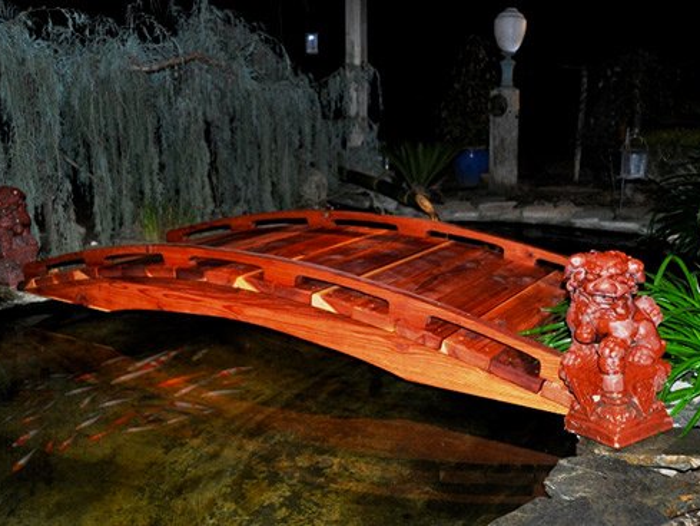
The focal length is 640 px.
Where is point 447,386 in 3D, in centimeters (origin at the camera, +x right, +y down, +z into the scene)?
(53, 67, 348)

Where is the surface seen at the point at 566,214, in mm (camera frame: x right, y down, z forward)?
(2871, -647, 8562)

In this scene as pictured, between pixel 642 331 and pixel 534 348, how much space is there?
49 cm

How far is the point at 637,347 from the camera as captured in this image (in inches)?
113

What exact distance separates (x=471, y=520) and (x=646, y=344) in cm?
109

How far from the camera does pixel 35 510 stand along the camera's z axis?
2.83m

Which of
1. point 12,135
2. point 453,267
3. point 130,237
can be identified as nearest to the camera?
point 453,267

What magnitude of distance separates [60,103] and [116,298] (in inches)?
87.8

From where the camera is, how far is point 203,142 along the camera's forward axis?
22.2 ft

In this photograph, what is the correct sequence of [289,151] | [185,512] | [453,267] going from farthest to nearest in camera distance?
[289,151] → [453,267] → [185,512]

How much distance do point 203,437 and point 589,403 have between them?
196cm

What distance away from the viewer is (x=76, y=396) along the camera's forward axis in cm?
391

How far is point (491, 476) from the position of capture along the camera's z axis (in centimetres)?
299

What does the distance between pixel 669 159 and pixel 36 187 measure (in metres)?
8.65

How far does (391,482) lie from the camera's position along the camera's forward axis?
2.97 m

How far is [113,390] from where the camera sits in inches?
156

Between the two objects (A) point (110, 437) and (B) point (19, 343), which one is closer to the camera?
(A) point (110, 437)

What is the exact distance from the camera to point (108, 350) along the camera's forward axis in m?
4.56

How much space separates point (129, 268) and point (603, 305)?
3339mm

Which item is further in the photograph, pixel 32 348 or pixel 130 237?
pixel 130 237

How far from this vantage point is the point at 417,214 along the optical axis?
8992mm

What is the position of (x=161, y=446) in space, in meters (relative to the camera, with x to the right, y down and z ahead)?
(-0.98, 0.95, 3.34)

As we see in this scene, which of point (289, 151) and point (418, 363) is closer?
point (418, 363)
